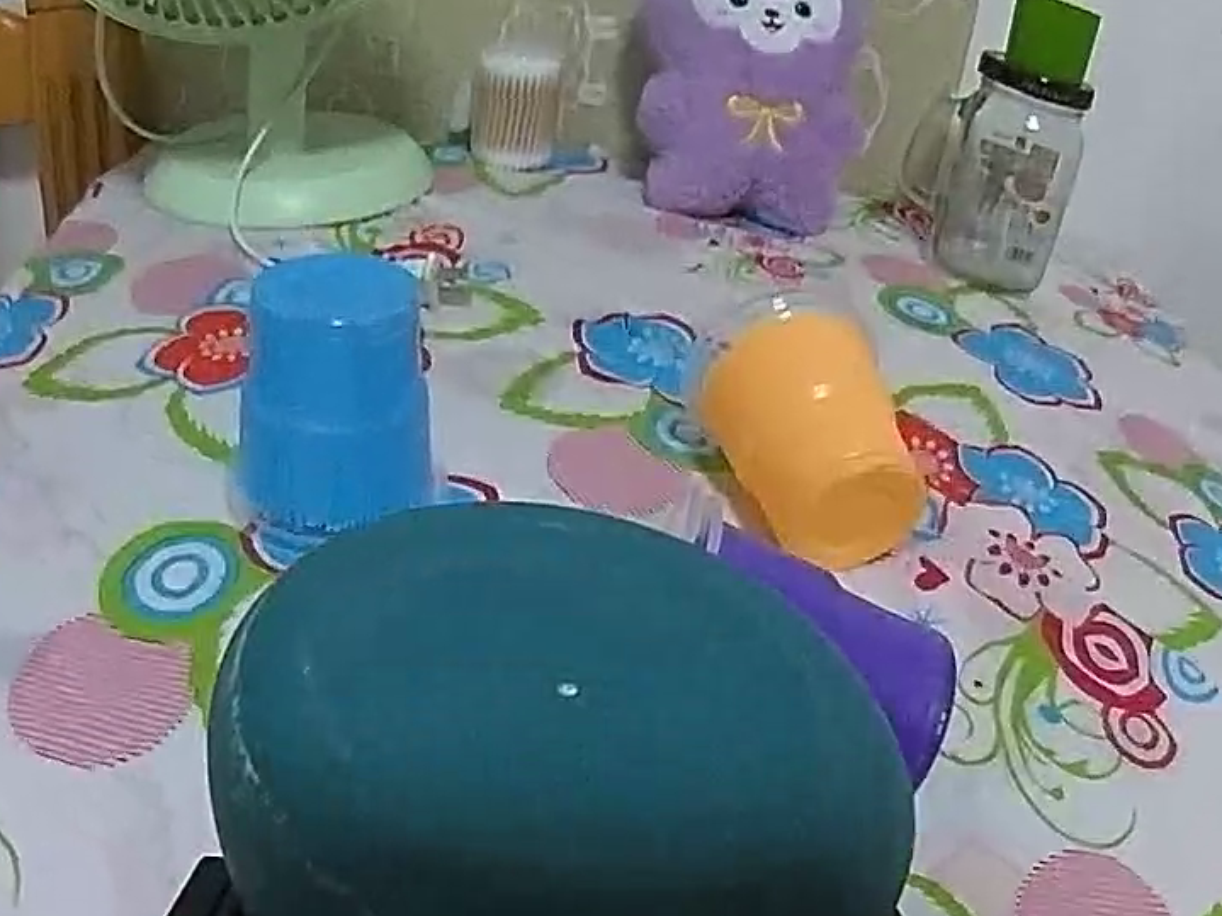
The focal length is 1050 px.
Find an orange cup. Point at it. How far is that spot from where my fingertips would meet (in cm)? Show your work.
Where the fingertips would meet: pixel (525, 875), depth: about 13.1 cm
Orange cup: pixel (796, 405), depth: about 33.8 cm
Ahead = object depth - fingertip depth = 33.8 - 13.1 = 20.7 cm
Right of the fingertips: about 9.0 cm
Down from the fingertips: about -10.1 cm
Distance = sqrt(ahead^2 + right^2 + down^2) = sqrt(20.7^2 + 9.0^2 + (-10.1)^2) = 24.7 cm
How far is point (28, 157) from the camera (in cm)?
65.0
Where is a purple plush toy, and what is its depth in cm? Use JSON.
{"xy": [750, 5], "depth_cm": 53.4}
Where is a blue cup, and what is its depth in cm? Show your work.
Location: (333, 442)
Edge pixels: (242, 393), (427, 393)
Size in pixels = 427 - 242 = 185 px
Physical size: about 5.9 cm
Depth = focal length * physical size / size in pixels = 1050 * 5.9 / 185 = 33.5 cm
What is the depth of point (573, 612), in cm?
10.7
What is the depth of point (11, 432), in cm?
37.5
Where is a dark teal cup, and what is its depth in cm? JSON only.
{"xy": [570, 826], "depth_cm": 8.7}
